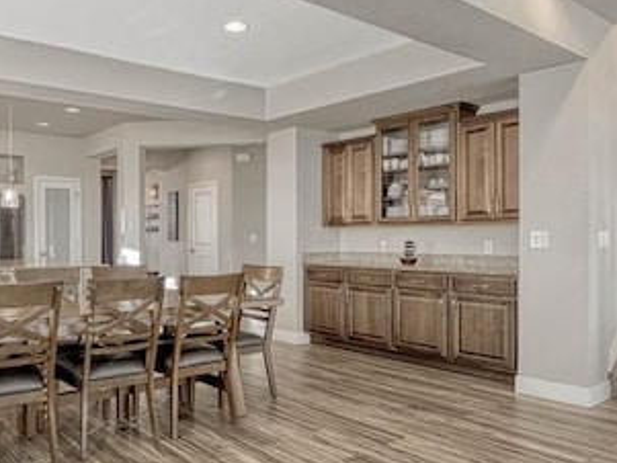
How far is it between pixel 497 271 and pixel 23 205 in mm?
6301

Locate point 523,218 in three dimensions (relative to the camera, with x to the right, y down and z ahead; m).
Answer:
(1.63, -0.10, 4.86)

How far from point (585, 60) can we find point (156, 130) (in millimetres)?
4854

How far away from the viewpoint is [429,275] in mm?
5576

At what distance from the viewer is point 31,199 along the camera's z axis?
25.8ft

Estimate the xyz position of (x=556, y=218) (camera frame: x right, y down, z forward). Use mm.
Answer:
(1779, -90, 4643)

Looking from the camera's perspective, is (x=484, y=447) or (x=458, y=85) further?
(x=458, y=85)

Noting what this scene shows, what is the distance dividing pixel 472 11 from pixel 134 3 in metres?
2.17

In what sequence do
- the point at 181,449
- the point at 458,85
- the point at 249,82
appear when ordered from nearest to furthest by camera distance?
the point at 181,449 → the point at 458,85 → the point at 249,82

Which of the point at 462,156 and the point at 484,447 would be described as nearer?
the point at 484,447

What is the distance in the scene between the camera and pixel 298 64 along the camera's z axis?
5535 mm

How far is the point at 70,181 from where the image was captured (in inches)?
327

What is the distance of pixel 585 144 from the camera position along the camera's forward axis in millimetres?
4503

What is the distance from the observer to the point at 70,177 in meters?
8.29

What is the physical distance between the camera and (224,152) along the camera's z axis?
9.50 meters

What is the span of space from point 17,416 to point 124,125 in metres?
4.82

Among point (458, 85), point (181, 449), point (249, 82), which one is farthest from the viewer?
point (249, 82)

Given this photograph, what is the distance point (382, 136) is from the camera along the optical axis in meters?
6.44

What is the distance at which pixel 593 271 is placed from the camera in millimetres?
4525

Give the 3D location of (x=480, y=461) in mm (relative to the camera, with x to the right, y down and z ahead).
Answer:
(897, 1255, 3277)

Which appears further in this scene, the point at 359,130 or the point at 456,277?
the point at 359,130

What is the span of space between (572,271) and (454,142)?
1.77 m

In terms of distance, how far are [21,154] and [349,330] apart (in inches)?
209
